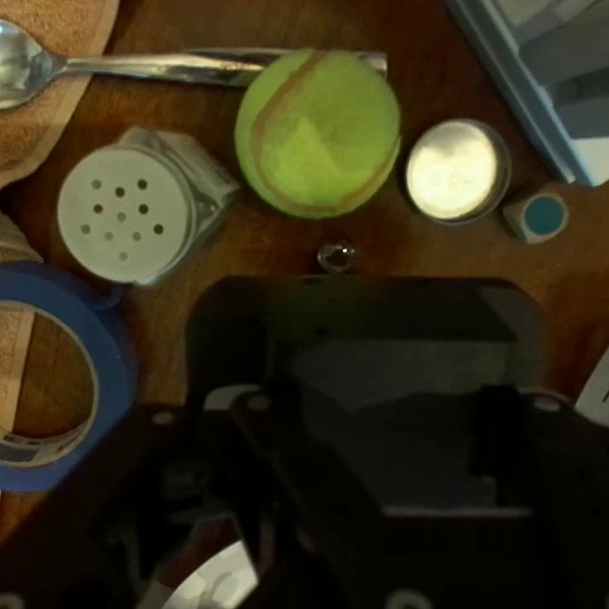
breadth of the metal lid at column 453, row 173 (millimetres): 45
estimated width of the tennis ball at column 318, row 132 (millimetres): 59
nearer to lens (the blue tape roll at column 111, row 359 / the shaker jar at column 124, row 216): shaker jar
